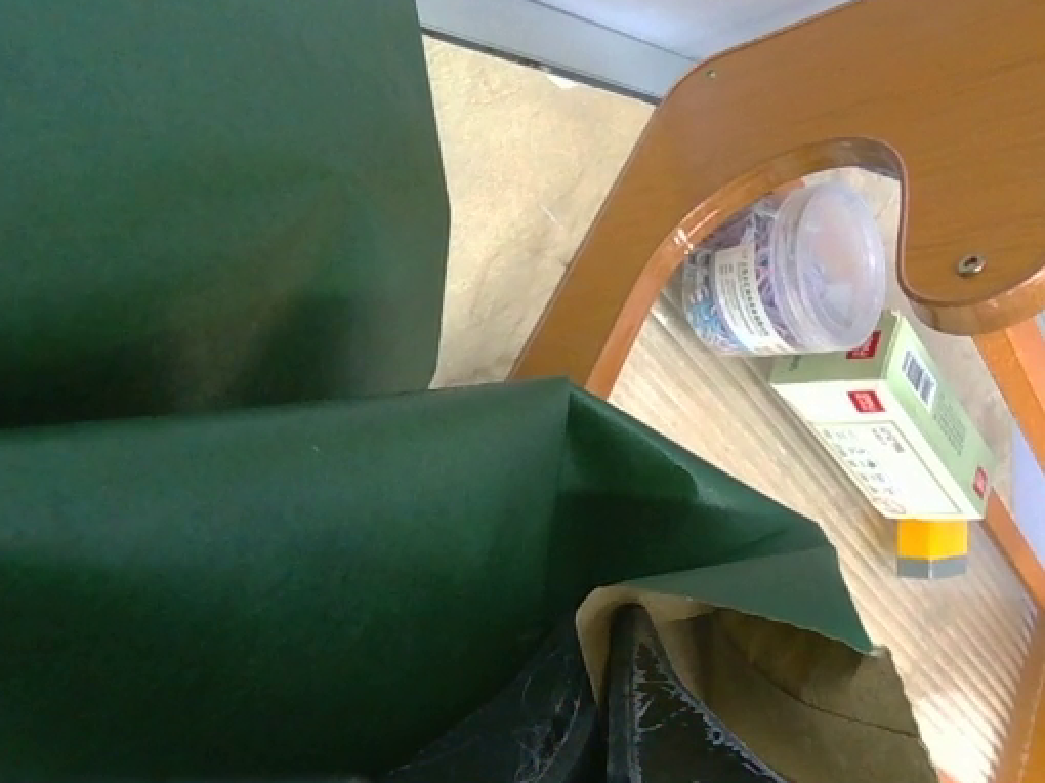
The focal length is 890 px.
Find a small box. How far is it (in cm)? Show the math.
Position in the image: (869, 398)
Edge pixels: (841, 462), (954, 391)
Span in the image = √((954 − 841)² + (462 − 391)²) = 133 px
True span ≈ 5.7 cm
Distance from the camera = focal length × true span ÷ span in the image = 890 × 5.7 ÷ 133 = 38.1 cm
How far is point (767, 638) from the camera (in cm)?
13.8
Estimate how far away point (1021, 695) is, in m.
0.626
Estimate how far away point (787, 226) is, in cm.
30.1
